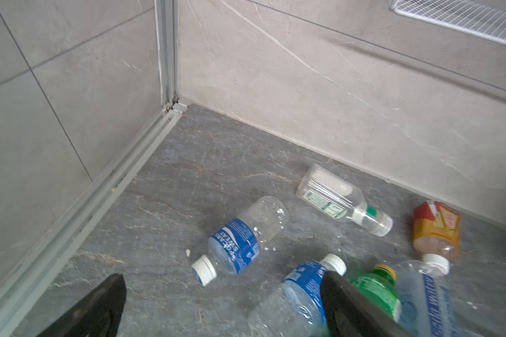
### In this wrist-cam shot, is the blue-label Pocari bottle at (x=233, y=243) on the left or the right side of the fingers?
With respect to the fingers, the blue-label Pocari bottle at (x=233, y=243) is located on the right.

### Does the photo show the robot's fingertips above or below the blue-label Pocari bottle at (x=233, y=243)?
The robot's fingertips appear below the blue-label Pocari bottle at (x=233, y=243) in the photo.

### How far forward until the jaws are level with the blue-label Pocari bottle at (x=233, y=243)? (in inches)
Along where the gripper points, the separation between its tips and the blue-label Pocari bottle at (x=233, y=243) is 5.6 in.

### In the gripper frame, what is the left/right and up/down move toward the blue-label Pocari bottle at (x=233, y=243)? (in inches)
The alignment correction needed for the blue-label Pocari bottle at (x=233, y=243) in gripper coordinates is 0.6 in to the right and 4.6 in down.

